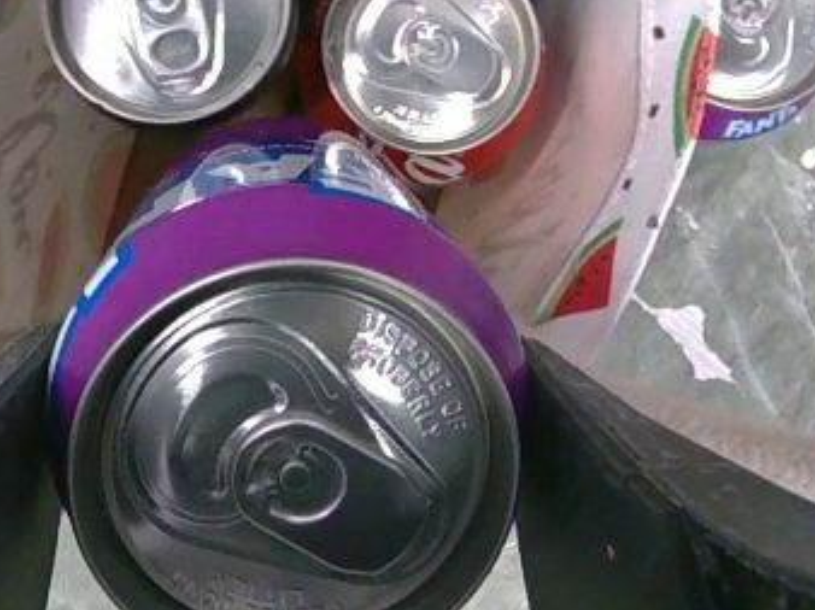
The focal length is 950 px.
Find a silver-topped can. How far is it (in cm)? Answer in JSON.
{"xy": [167, 8], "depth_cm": 20.2}
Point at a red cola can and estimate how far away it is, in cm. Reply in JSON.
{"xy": [423, 63], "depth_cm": 23.5}
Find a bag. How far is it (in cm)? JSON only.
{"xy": [32, 179], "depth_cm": 25.8}
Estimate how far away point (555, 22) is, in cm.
27.5
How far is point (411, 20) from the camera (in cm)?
23.5
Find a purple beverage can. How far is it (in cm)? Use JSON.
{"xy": [290, 372], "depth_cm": 11.2}
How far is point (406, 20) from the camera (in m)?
0.235
